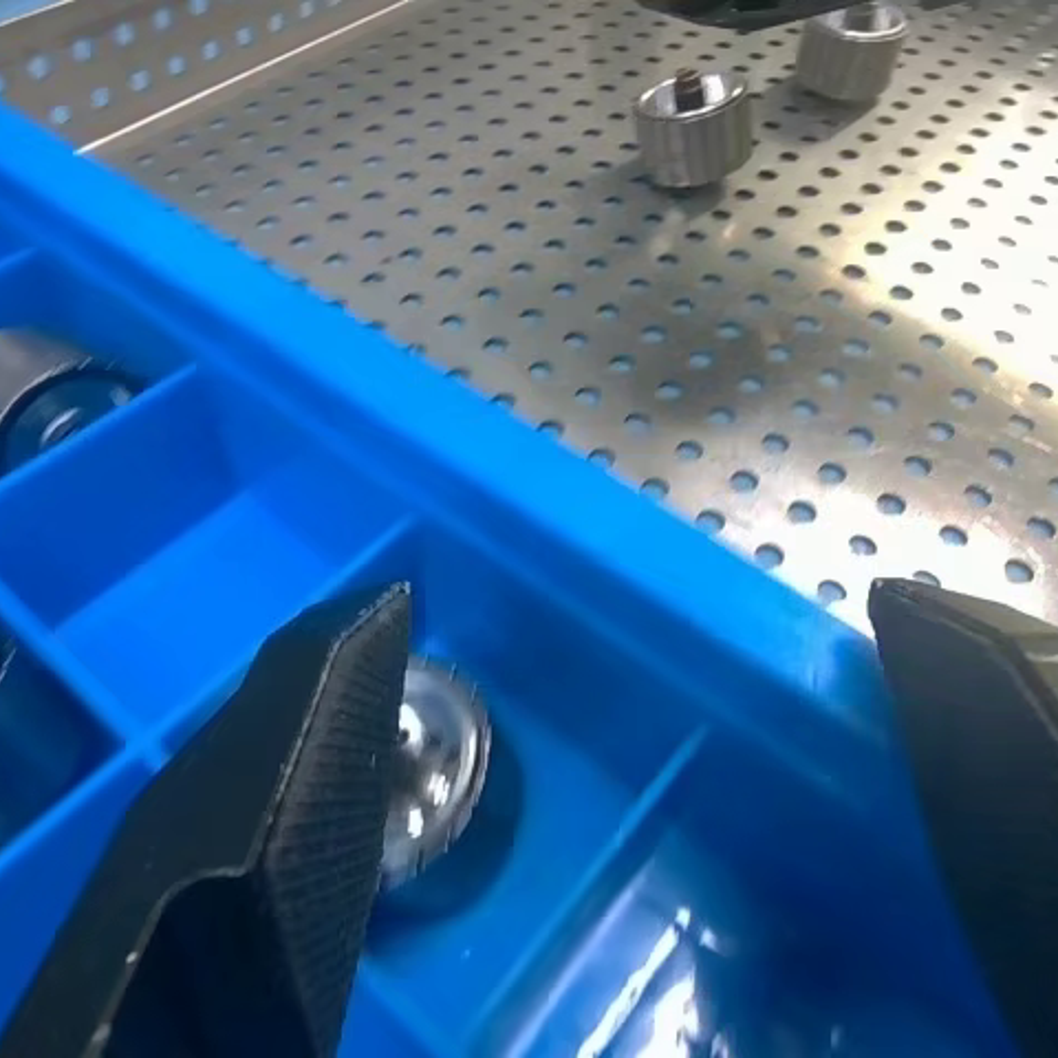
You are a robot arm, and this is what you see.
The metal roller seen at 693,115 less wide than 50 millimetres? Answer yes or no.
yes
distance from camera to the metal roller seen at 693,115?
250 millimetres
